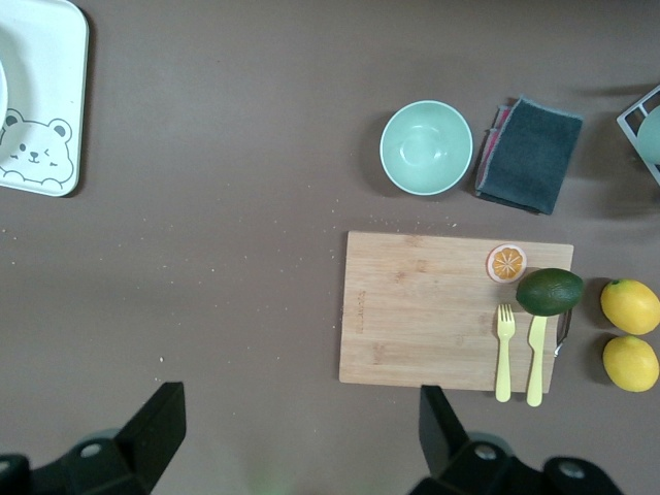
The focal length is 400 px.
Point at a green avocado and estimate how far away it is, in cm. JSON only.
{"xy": [547, 293], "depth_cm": 52.7}
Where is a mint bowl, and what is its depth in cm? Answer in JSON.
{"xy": [427, 136], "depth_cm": 54.7}
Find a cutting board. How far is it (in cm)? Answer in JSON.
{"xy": [423, 298], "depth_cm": 59.0}
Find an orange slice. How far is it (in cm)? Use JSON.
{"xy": [507, 260], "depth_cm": 57.5}
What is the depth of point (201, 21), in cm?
54.2
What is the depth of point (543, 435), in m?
0.64
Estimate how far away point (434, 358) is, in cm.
60.8
